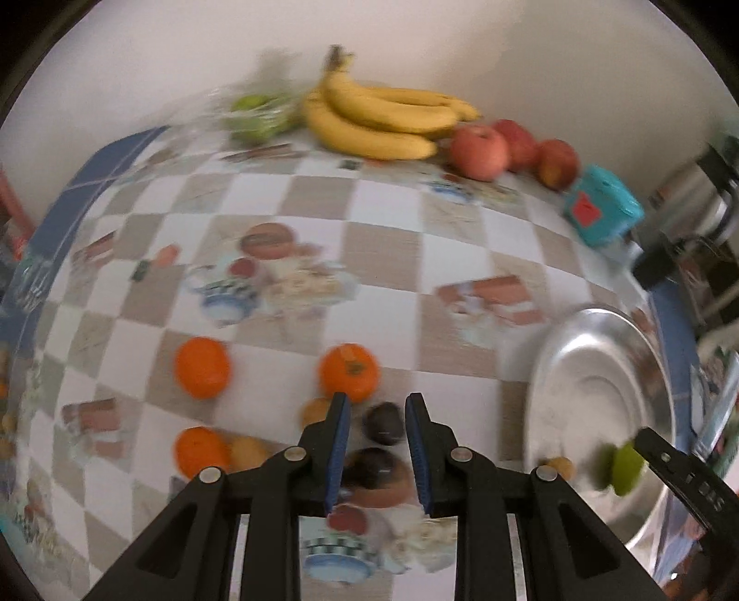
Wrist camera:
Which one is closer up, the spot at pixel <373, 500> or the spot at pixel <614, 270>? spot at pixel <373, 500>
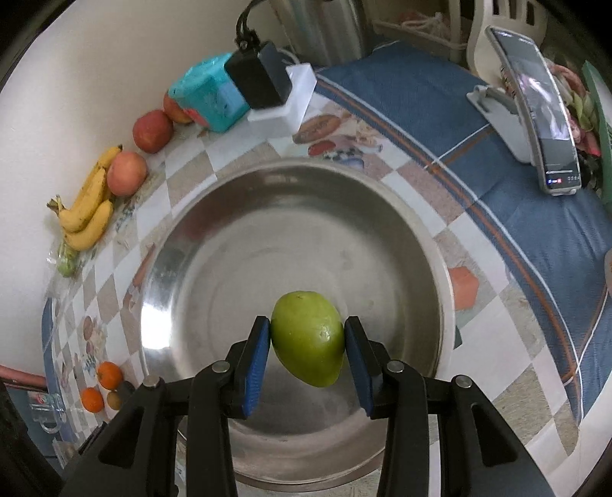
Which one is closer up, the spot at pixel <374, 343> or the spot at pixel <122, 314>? spot at pixel <374, 343>
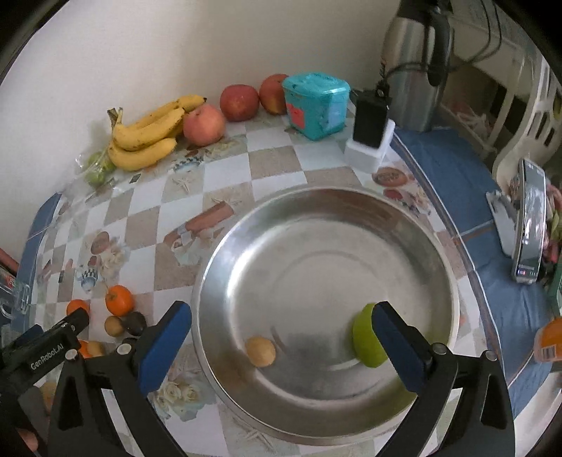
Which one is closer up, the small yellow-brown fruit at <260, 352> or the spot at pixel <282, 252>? small yellow-brown fruit at <260, 352>
